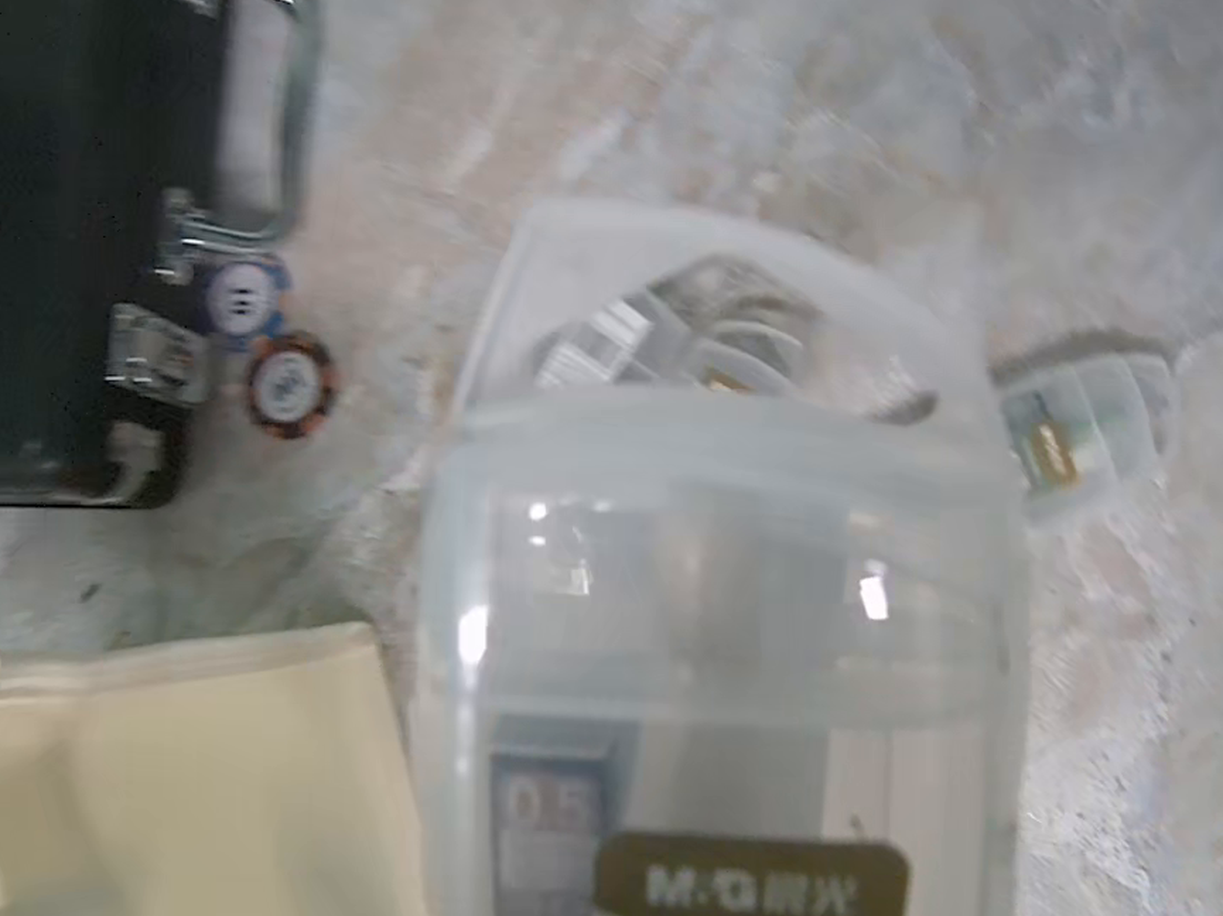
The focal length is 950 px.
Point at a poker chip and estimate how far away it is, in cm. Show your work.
Location: (296, 373)
Endpoints: (291, 332), (291, 438)
Span in the image = 438 - 332 = 106 px
Actual span ≈ 4.2 cm
Depth = focal length · actual span / span in the image = 950 · 4.2 / 106 = 37.6 cm
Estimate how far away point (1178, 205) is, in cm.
33.5
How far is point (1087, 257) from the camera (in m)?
0.338
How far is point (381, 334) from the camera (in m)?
0.387
